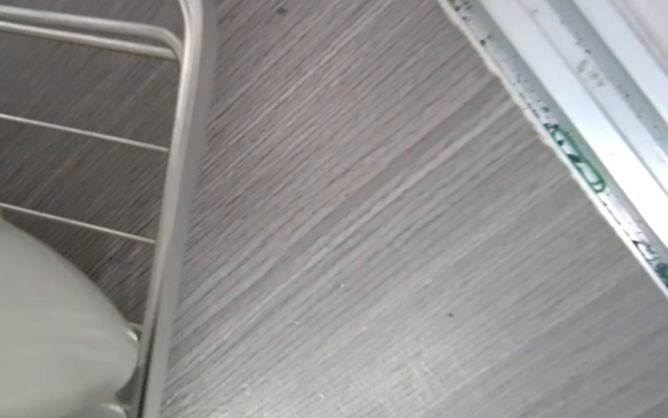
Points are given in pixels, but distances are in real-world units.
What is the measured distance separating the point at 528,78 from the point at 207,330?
0.476 ft

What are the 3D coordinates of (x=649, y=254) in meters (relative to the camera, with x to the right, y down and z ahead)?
(0.103, 0.014, 0.199)

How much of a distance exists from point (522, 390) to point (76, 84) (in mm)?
199

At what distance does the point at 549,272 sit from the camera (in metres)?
0.19

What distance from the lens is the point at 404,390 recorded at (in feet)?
0.64

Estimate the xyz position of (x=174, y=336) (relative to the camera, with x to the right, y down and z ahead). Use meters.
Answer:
(-0.064, 0.049, 0.179)

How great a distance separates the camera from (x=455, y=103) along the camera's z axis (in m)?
0.18

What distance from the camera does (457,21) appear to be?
17.6cm

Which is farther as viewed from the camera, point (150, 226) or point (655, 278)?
point (655, 278)

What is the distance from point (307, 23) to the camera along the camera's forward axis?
0.17m

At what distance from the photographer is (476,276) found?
7.49 inches

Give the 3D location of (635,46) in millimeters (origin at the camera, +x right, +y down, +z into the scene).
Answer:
(113, -61, 224)

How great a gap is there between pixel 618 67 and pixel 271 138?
0.14m

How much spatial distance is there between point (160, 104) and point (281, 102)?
0.05 meters

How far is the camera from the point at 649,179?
203mm

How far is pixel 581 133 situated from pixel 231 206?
125 mm

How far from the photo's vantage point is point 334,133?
176mm

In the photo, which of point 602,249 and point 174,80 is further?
point 602,249

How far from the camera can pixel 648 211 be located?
20.0cm

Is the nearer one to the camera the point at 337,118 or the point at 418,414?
the point at 337,118

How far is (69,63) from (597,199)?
19.7cm
